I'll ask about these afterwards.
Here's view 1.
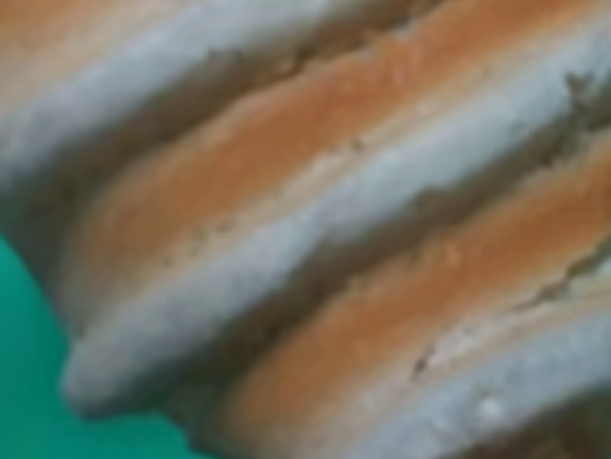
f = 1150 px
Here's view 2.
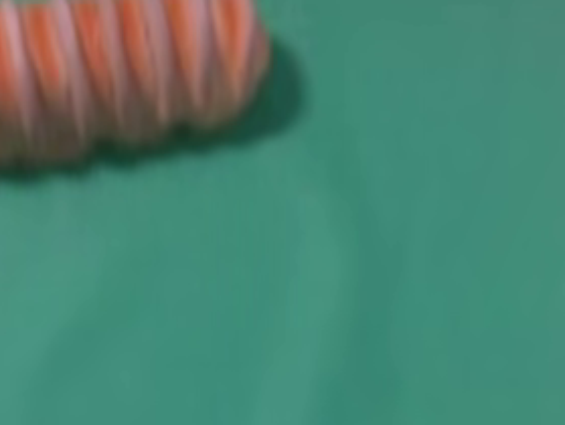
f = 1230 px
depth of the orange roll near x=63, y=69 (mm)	423
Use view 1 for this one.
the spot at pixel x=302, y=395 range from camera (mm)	91
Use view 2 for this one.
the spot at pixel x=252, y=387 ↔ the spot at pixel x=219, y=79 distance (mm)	111
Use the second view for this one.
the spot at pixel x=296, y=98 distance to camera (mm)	485
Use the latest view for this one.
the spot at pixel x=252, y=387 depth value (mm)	402
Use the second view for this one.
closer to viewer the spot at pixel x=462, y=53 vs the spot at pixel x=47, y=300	spot at pixel x=47, y=300
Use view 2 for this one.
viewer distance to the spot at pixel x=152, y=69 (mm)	430
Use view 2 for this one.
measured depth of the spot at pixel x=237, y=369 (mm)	406
